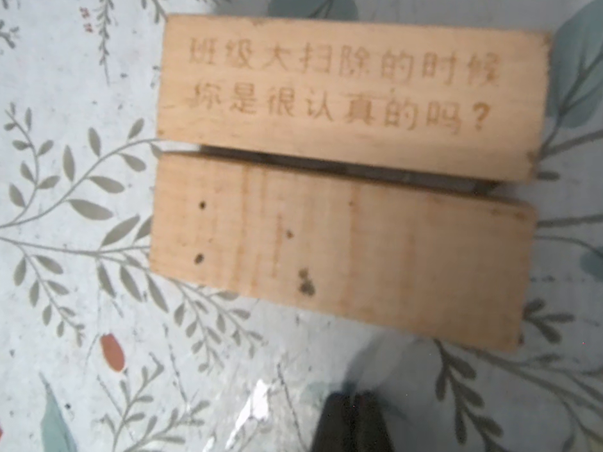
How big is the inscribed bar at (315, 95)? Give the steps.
Physical span ~ 7.5 cm
Endpoints: (159, 87), (545, 107)
Span in pixels = sqrt((545 - 159)**2 + (107 - 87)**2) = 387 px
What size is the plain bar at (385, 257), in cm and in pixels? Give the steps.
Physical span ~ 7.4 cm
Endpoints: (152, 222), (529, 279)
Span in pixels = sqrt((529 - 152)**2 + (279 - 222)**2) = 381 px
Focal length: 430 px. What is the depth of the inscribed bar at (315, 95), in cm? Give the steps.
Depth = focal length * physical span / span in pixels = 430 * 7.5 / 387 = 8.3 cm
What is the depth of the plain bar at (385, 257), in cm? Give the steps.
Depth = focal length * physical span / span in pixels = 430 * 7.4 / 381 = 8.4 cm
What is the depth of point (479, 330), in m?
0.076
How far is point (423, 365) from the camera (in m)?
0.093
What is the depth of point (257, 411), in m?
0.102
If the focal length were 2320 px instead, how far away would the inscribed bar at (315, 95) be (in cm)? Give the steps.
Depth = focal length * physical span / span in pixels = 2320 * 7.5 / 387 = 45.0 cm
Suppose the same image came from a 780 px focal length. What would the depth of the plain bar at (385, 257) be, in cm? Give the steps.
Depth = focal length * physical span / span in pixels = 780 * 7.4 / 381 = 15.1 cm
